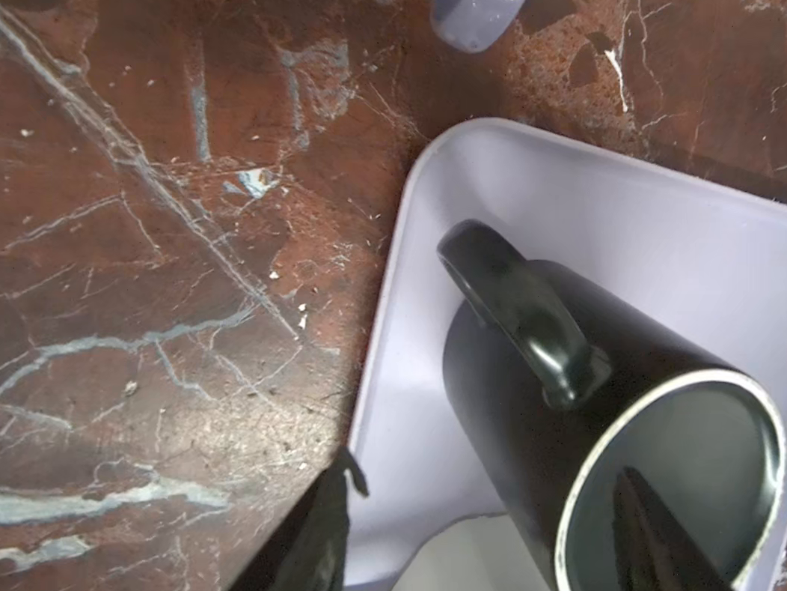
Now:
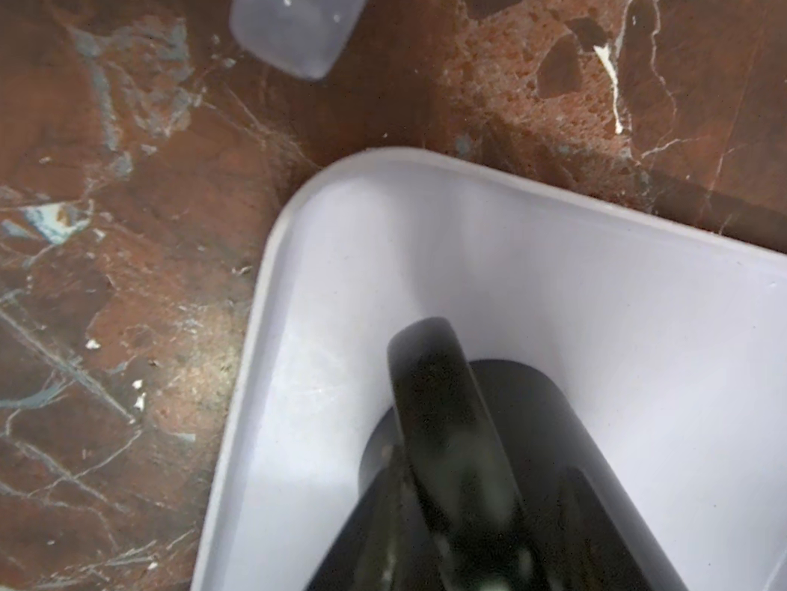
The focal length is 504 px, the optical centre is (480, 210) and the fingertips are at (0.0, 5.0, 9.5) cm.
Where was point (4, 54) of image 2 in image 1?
[236, 66]
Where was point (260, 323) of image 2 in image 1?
[398, 249]
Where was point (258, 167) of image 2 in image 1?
[389, 140]
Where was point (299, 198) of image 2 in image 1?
[422, 156]
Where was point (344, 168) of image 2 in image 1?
[451, 133]
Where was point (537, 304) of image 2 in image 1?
[583, 232]
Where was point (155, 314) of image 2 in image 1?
[317, 251]
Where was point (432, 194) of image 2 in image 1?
[508, 151]
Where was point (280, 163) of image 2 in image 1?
[403, 137]
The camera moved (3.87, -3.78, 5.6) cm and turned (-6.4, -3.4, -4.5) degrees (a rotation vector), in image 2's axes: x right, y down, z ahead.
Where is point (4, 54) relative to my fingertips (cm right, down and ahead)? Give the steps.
Match in image 1: (236, 66)
Lens distortion: small
Without the rotation = (236, 66) rotated by (6.4, 3.4, 4.5) degrees = (277, -11)
Disparity in x = 277 − 4 = 273 px
Pixels from centre = 277 − 480 = -203 px
Depth = (focal length × move right − pixels from centre × move ahead) ÷ disparity = (504 × 3.87 − (-203) × 5.6) ÷ 273 = (1950.48 − (-1136.8)) ÷ 273 = 3087.28 ÷ 273 = 11.3 cm
Right of the camera ≈ -10.7 cm
Down from the camera ≈ -3.3 cm
From the fingertips = (right, down, depth) − fingertips = (-10.7, -3.3, 11.3) − (0.0, 5.0, 9.5) = (-10.7, -8.3, 1.8) cm
If I closed now, would that point be between the fingertips? no
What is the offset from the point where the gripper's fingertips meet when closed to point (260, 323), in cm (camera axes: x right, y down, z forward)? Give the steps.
Match in image 1: (398, 249)
Lens distortion: small
Without the rotation = (398, 249) rotated by (6.4, 3.4, 4.5) degrees = (428, 187)
Disparity in x = 428 − 260 = 168 px
Pixels from centre = 428 − 480 = -52 px
Depth = (focal length × move right − pixels from centre × move ahead) ÷ disparity = (504 × 3.87 − (-52) × 5.6) ÷ 168 = (1950.48 − (-291.2)) ÷ 168 = 2241.68 ÷ 168 = 13.3 cm
Right of the camera ≈ -5.8 cm
Down from the camera ≈ 2.8 cm
From the fingertips = (right, down, depth) − fingertips = (-5.8, 2.8, 13.3) − (0.0, 5.0, 9.5) = (-5.8, -2.2, 3.8) cm
If I closed now, would that point be between the fingertips? no
